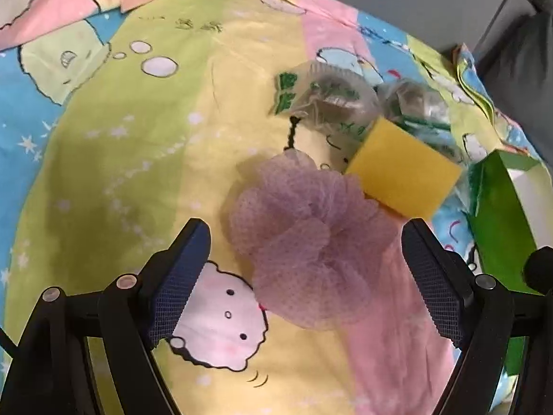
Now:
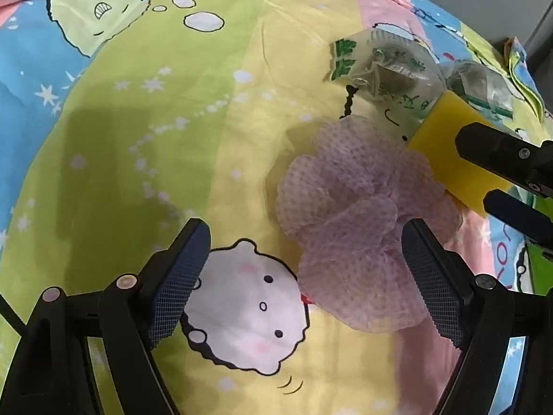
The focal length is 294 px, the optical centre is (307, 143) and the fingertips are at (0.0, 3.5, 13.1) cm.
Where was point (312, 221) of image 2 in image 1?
[259, 242]
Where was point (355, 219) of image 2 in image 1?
[296, 238]
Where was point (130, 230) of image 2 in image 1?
[113, 260]
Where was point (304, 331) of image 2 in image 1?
[264, 334]
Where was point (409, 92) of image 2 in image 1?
[346, 119]
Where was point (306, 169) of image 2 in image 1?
[252, 199]
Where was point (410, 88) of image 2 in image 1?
[346, 116]
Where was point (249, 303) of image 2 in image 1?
[217, 313]
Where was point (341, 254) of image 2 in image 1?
[285, 268]
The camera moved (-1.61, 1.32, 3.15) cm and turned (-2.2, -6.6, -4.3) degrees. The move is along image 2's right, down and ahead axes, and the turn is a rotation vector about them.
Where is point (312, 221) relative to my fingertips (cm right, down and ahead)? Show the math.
Same point in image 1: (259, 242)
Lens distortion: too large to triangulate
Estimated depth ≈ 14.5 cm
Right of the camera = (x − centre x) × depth ÷ focal length = (312 − 307) × 14.5 ÷ 294 = 0.2 cm
Down from the camera = (y − centre y) × depth ÷ focal length = (221 − 143) × 14.5 ÷ 294 = 3.8 cm
Offset = (right, down, depth) − fingertips = (0.2, 3.8, 14.5) − (0.0, 3.5, 13.1) = (0.2, 0.3, 1.4) cm
Would the fingertips close on that exact spot? maybe
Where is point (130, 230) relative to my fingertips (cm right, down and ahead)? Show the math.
Same point in image 1: (113, 260)
Lens distortion: too large to triangulate
Estimated depth ≈ 12.7 cm
Right of the camera ≈ -9.1 cm
Down from the camera ≈ 4.4 cm
Offset = (right, down, depth) − fingertips = (-9.1, 4.4, 12.7) − (0.0, 3.5, 13.1) = (-9.1, 0.9, -0.4) cm
Would the fingertips close on that exact spot? no
